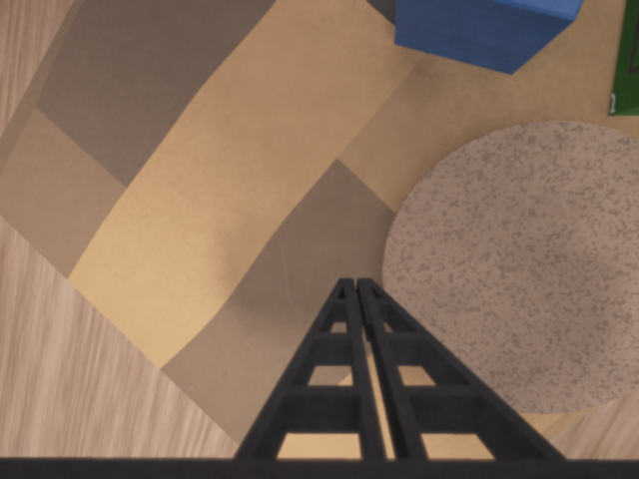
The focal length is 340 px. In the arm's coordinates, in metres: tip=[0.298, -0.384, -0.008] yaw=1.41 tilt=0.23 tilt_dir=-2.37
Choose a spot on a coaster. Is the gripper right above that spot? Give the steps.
Coaster: pixel (528, 262)
Going straight down, the gripper lands at: (360, 268)
Gap right in the image ~ 0.057 m
Gap up in the image ~ 0.005 m
Image right, in the arm's axes = (cos(yaw), sin(yaw)) = (cos(1.41), sin(1.41)) = (0.160, 0.987)
Image up, in the arm's axes = (-sin(yaw), cos(yaw)) = (-0.987, 0.160)
Move = gap right * image right + gap up * image up = 0.057 * (0.160, 0.987) + 0.005 * (-0.987, 0.160) = (0.004, 0.057) m
Goal = tip + move = (0.298, -0.384) + (0.004, 0.057) = (0.302, -0.327) m
Distance to move = sqrt(0.004**2 + 0.057**2) = 0.057 m
Lined up (within 0.02 m)? 0.057 >= 0.02, so no
